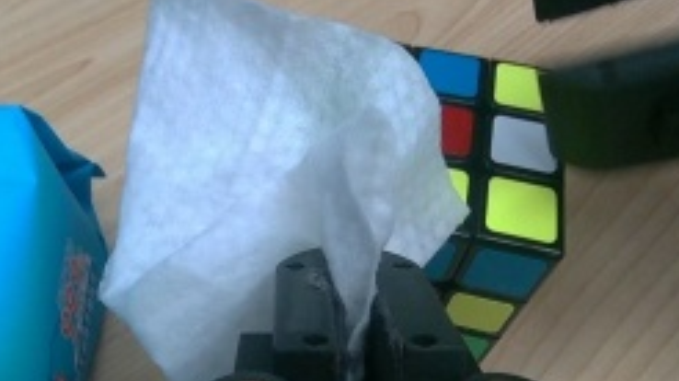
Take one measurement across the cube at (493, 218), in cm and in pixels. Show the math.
Real span ≈ 6.5 cm
Edge pixels: (482, 59), (502, 329)
Span in pixels = √((502 - 482)² + (329 - 59)²) = 271 px
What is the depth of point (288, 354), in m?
0.073
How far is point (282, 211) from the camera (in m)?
0.093
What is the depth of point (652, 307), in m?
0.177
